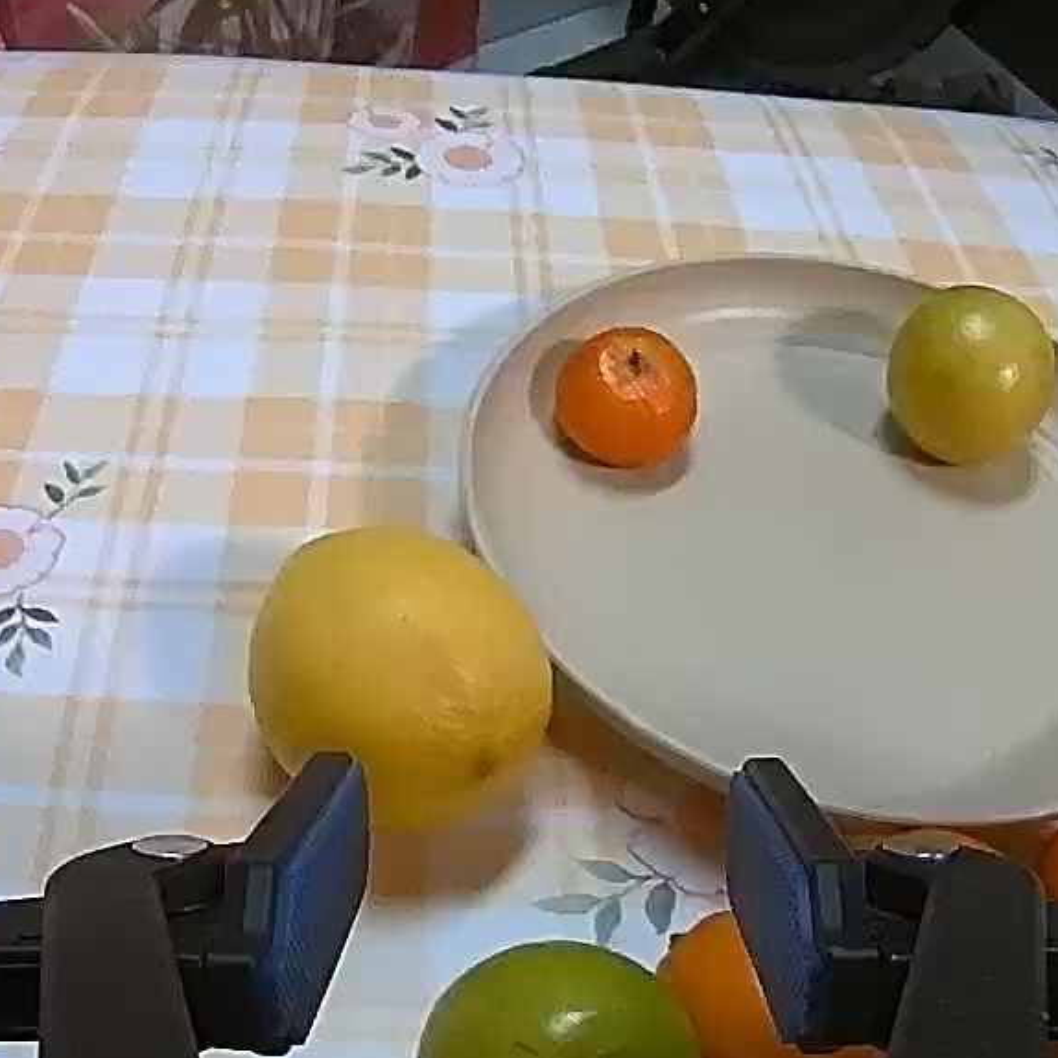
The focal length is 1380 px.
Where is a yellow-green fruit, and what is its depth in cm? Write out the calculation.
Pixel: (399, 657)
Endpoints: (270, 586), (524, 757)
Span in pixels = sqrt((524 - 270)^2 + (757 - 586)^2) = 306 px
Real span ≈ 5.7 cm
Depth = focal length * real span / span in pixels = 1380 * 5.7 / 306 = 25.7 cm
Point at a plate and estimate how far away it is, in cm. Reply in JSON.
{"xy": [952, 647], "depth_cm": 31.7}
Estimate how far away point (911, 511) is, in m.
0.352
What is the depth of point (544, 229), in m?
0.444
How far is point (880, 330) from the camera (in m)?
0.394
